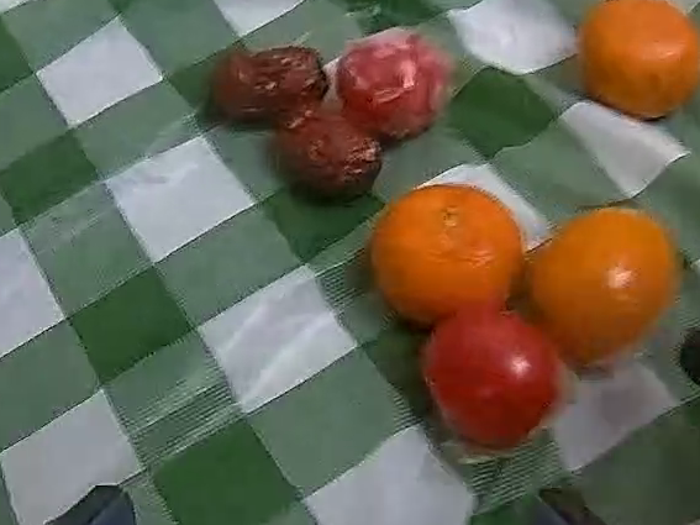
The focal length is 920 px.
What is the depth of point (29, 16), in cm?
29.3
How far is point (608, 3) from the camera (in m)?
0.25
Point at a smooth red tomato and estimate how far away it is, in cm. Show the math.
Pixel: (491, 379)
Edge pixels: (452, 316), (531, 434)
Size in the image = √((531 - 452)² + (434 - 316)²) = 142 px
Real size ≈ 3.2 cm
Depth = focal length · real size / size in the image = 920 · 3.2 / 142 = 20.7 cm
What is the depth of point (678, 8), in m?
0.25
